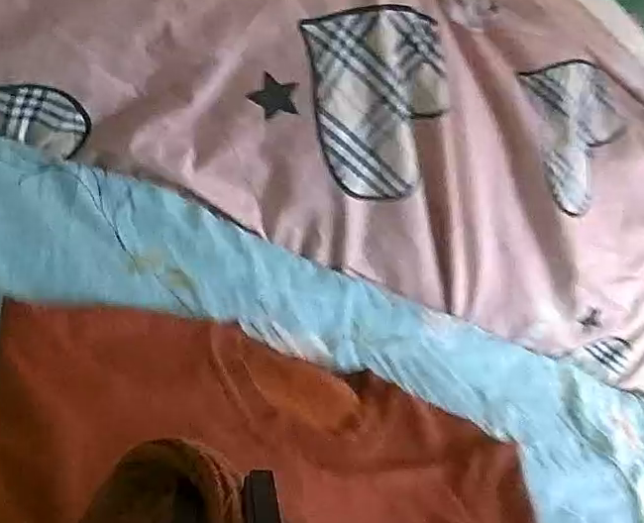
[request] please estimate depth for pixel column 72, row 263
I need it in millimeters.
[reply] Estimated at 454 mm.
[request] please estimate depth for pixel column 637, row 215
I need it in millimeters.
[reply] Estimated at 825 mm.
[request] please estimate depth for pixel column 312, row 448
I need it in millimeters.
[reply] Estimated at 462 mm.
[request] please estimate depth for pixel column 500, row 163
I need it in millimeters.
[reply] Estimated at 708 mm.
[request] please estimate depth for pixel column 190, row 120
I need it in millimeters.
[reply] Estimated at 567 mm.
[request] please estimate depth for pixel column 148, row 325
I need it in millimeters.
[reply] Estimated at 449 mm.
